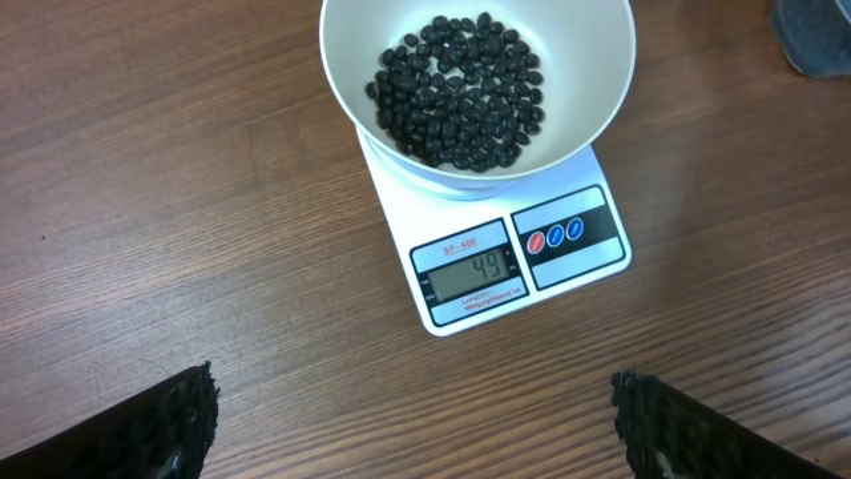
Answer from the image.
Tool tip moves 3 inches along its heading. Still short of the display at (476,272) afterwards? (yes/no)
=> Yes
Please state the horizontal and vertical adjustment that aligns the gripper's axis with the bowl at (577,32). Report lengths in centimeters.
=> Right 9.4 centimeters, up 7.1 centimeters
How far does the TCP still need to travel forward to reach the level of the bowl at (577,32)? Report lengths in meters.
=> 0.227 meters
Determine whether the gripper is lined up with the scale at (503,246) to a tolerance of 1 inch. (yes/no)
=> No
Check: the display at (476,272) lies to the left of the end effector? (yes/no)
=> No
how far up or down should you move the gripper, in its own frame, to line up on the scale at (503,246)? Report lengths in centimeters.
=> Down 6.0 centimeters
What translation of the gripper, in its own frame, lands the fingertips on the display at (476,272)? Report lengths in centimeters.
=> Right 3.3 centimeters, down 7.4 centimeters, forward 18.0 centimeters
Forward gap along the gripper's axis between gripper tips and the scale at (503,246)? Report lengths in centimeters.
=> 18.9 centimeters
